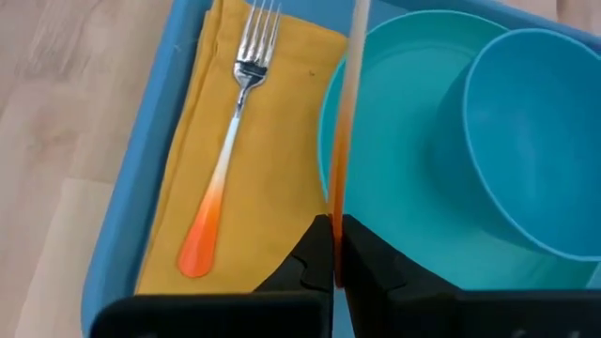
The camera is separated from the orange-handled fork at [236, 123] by 215 millimetres.
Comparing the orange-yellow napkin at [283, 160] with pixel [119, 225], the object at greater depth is the orange-yellow napkin at [283, 160].
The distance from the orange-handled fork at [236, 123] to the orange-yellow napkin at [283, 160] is 42 millimetres.
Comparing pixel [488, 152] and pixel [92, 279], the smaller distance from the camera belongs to pixel [92, 279].
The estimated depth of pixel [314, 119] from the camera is 230 millimetres.
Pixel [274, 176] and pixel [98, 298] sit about 123 millimetres from each other.
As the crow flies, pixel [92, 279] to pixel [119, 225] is 31 millimetres.
